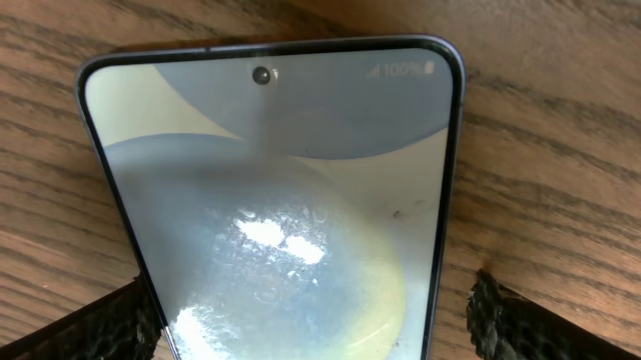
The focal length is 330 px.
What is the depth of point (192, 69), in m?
0.07
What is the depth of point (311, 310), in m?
0.09
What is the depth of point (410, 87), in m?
0.07
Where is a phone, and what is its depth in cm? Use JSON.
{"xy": [274, 145], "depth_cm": 7.1}
